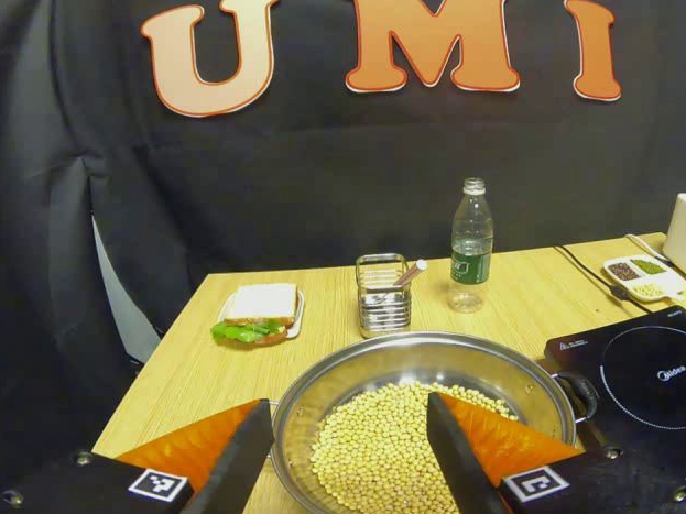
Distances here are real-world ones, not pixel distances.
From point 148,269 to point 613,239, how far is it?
3.806 ft

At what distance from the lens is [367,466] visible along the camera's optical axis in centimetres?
28.4

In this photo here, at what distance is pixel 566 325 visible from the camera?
455mm

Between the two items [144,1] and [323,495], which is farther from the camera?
[144,1]

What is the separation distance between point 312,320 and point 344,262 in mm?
265

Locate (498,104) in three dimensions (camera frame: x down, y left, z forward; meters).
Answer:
(-0.337, -0.308, 0.584)

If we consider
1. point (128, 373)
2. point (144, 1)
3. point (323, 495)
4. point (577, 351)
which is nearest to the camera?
point (323, 495)

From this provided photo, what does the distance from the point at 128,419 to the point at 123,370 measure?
1.748 feet

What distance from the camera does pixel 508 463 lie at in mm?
83

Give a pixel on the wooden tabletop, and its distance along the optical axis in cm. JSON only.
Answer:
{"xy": [341, 301], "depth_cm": 60.8}

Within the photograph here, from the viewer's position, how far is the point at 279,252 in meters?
0.80

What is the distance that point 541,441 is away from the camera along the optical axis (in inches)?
3.64

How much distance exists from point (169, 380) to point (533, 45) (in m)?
0.90

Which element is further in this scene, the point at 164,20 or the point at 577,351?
the point at 164,20

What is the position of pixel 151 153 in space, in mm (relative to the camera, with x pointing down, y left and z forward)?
(-256, 430, 673)

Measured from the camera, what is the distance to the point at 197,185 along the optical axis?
71.3 centimetres

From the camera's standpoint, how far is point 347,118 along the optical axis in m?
0.64

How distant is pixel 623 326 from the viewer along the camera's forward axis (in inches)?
13.68

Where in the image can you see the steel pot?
(424,433)
